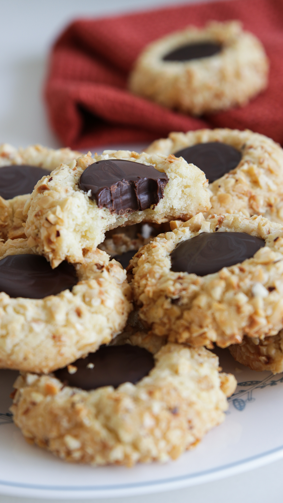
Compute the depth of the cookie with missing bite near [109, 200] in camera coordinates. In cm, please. Roughly 18.8 centimetres from the viewpoint.
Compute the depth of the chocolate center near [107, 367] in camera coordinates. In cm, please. Roughly 17.6 centimetres from the viewpoint.
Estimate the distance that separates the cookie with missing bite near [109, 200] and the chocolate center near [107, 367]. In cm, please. Approximately 4.3 centimetres.
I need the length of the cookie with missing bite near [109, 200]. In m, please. Around 0.048 metres long.
